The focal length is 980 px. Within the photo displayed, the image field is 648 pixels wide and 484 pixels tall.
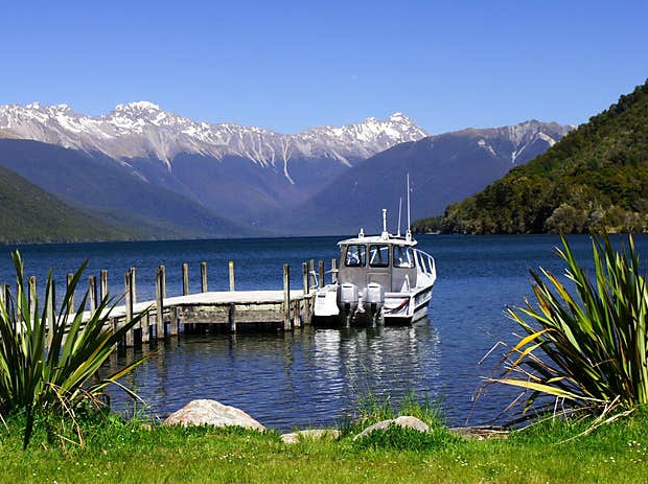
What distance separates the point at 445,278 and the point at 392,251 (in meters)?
31.1

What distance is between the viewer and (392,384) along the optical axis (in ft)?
81.4

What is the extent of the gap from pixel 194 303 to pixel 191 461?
2574 cm

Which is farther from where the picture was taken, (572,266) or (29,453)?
(572,266)

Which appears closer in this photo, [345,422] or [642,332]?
[642,332]

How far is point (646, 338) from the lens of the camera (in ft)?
40.6

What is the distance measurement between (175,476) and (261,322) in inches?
1075

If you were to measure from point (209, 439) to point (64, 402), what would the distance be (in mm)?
1755

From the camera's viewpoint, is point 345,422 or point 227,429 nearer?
point 227,429

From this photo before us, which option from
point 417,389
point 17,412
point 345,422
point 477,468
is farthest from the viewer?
point 417,389

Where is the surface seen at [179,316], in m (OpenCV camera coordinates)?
(-5.28, 2.71, 35.48)

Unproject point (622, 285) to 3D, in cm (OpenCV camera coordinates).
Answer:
(374, 55, 1244)

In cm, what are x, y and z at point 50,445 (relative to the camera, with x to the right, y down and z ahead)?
(-309, 231, 1097)

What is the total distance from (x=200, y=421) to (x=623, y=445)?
5647mm

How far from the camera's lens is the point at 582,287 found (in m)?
12.7

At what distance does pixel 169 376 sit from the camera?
26664mm

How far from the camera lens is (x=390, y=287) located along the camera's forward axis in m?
39.6

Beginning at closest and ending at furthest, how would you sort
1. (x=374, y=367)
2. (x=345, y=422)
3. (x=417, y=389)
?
(x=345, y=422), (x=417, y=389), (x=374, y=367)

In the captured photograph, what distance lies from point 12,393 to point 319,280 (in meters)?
32.6

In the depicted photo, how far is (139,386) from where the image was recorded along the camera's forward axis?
24829 mm

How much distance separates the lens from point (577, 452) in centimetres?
1041

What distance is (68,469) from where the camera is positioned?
9648mm

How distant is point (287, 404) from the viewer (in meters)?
21.7
